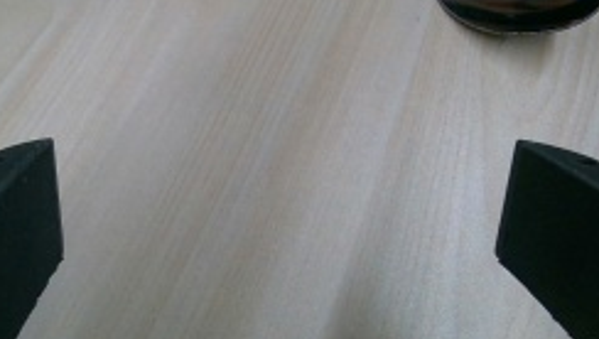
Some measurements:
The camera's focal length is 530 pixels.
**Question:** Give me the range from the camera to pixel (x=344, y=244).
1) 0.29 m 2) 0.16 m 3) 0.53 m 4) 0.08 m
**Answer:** 2) 0.16 m

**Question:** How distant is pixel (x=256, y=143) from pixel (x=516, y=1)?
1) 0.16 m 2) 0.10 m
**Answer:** 2) 0.10 m

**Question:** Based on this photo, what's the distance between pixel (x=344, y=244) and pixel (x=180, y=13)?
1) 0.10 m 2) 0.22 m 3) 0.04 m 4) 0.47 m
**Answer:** 1) 0.10 m

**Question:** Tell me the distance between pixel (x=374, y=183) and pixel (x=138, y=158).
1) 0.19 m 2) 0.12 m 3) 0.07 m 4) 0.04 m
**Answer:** 3) 0.07 m

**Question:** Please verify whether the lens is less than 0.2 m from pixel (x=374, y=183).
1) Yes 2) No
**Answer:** 1) Yes

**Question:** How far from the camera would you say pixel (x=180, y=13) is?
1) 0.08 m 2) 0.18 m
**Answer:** 2) 0.18 m

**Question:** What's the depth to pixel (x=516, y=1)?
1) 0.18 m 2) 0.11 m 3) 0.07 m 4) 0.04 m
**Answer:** 1) 0.18 m

